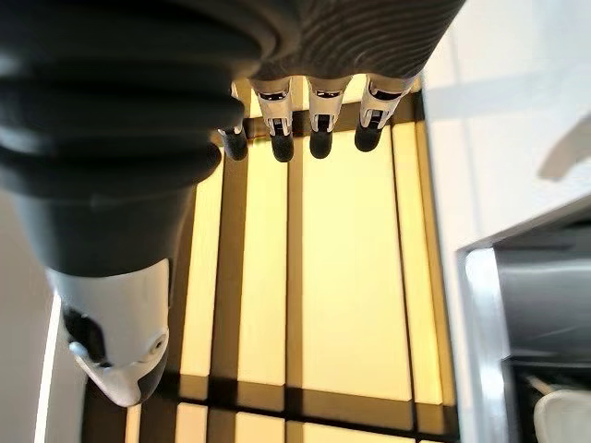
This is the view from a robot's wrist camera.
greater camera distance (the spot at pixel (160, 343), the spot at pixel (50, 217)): spot at pixel (160, 343)
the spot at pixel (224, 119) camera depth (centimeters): 7
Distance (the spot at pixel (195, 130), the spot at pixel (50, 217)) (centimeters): 3
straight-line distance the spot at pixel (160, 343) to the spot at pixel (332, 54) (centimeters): 10
